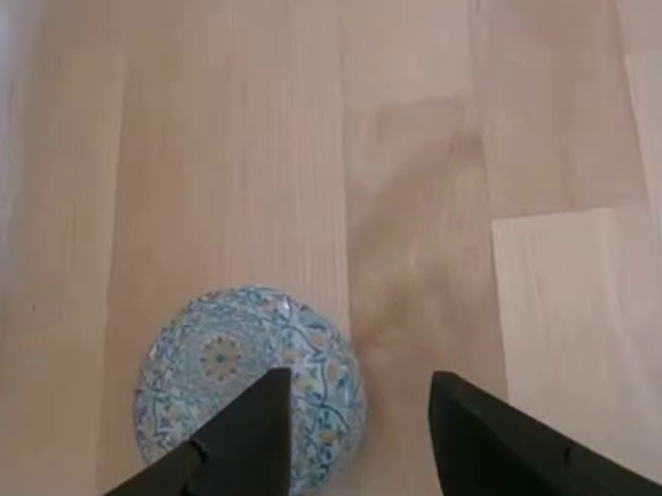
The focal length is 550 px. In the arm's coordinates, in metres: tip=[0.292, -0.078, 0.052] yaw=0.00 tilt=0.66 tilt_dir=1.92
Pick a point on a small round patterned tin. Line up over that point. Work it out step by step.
Small round patterned tin: at (244, 330)
Going straight down, the gripper lands at: (403, 413)
Error right in the image ~ -0.037 m
Error up in the image ~ 0.020 m
Image right, in the arm's axes = (cos(yaw), sin(yaw)) = (cos(0.00), sin(0.00)) = (1.000, 0.000)
Image up, in the arm's axes = (-sin(yaw), cos(yaw)) = (0.000, 1.000)
Move = error right * image right + error up * image up = -0.037 * (1.000, 0.000) + 0.020 * (0.000, 1.000) = (-0.037, 0.020) m
Target = tip + move = (0.292, -0.078) + (-0.037, 0.020) = (0.255, -0.058) m
Length of the move = sqrt((-0.037)**2 + 0.020**2) = 0.042 m
Lined up to begin with (within 0.02 m)? 0.042 >= 0.02, so no
